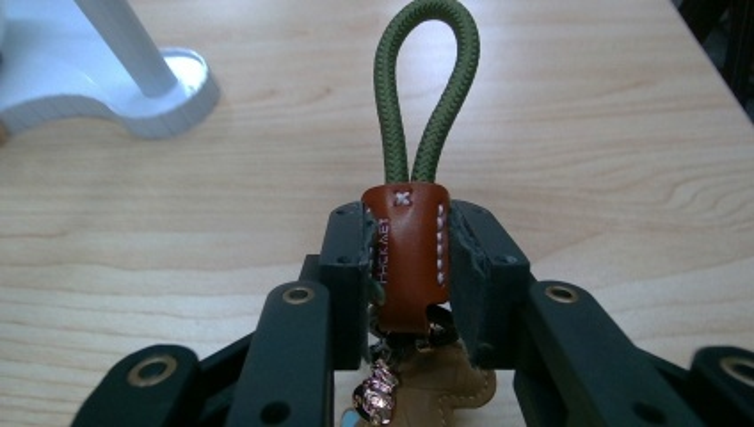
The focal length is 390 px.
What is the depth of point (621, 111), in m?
0.202
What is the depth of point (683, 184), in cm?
17.6
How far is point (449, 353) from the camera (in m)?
0.096
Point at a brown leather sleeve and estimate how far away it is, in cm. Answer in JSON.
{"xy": [409, 258], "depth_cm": 9.2}
